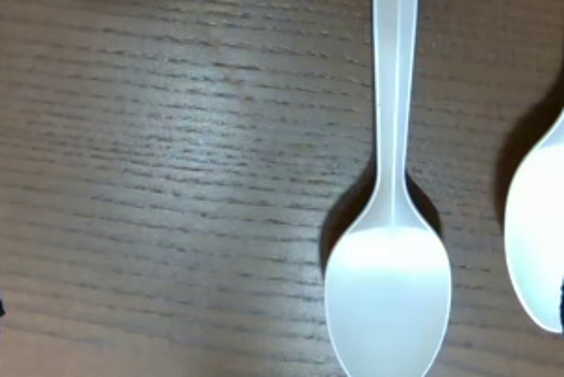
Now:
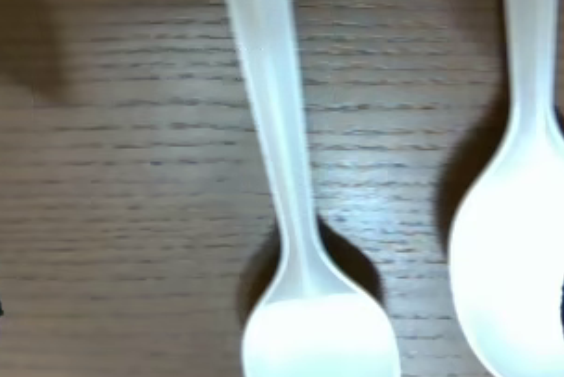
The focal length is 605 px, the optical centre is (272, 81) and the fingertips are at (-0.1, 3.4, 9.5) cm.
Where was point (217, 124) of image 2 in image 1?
[334, 76]
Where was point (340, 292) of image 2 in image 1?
[419, 228]
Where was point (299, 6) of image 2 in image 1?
out of view
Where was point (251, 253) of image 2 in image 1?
[341, 192]
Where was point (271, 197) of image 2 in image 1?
[374, 146]
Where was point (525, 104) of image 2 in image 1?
out of view
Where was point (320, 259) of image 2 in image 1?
[405, 200]
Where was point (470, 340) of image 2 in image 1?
[512, 284]
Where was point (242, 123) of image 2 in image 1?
[356, 78]
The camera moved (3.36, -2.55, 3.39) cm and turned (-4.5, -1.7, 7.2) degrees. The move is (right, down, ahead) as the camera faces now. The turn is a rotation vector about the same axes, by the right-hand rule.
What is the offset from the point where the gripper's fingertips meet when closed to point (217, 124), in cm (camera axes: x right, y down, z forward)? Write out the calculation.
Same point in image 1: (334, 76)
Lens distortion: small
Corrected for the turn = (334, 76) rotated by (4.5, 1.7, -7.2) degrees = (348, 19)
Shift in x = 348 - 217 = 131 px
Pixels from centre = 348 - 272 = 76 px
Depth = (focal length * move right - pixels from centre * move ahead) / shift = (605 * 3.36 - 76 * 3.39) / 131 = (2032.8 - 257.64) / 131 = 1775.16 / 131 = 13.6 cm
Right of the camera = (x - centre x) * depth / focal length = (217 - 272) * 13.6 / 605 = -1.2 cm
Down from the camera = (y - centre y) * depth / focal length = (124 - 81) * 13.6 / 605 = 1.0 cm
From the fingertips = (right, down, depth) - fingertips = (-1.2, 1.0, 13.6) - (-0.1, 3.4, 9.5) = (-1.1, -2.4, 4.1) cm
Is that point where the fingertips would close? no
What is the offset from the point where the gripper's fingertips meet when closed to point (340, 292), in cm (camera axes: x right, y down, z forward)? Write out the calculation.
Same point in image 1: (419, 228)
Lens distortion: small
Corrected for the turn = (419, 228) rotated by (4.5, 1.7, -7.2) degrees = (450, 159)
Shift in y = 159 - 292 = -133 px
Pixels from centre = 159 - 81 = 78 px
Depth = (focal length * move down - pixels from centre * move ahead) / shift = (605 * (-2.55) - 78 * 3.39) / (-133) = (-1542.75 - 264.42) / (-133) = -1807.17 / (-133) = 13.6 cm
Right of the camera = (x - centre x) * depth / focal length = (340 - 272) * 13.6 / 605 = 1.5 cm
Down from the camera = (y - centre y) * depth / focal length = (292 - 81) * 13.6 / 605 = 4.7 cm
From the fingertips = (right, down, depth) - fingertips = (1.5, 4.7, 13.6) - (-0.1, 3.4, 9.5) = (1.6, 1.3, 4.1) cm
Is that point where the fingertips would close? no
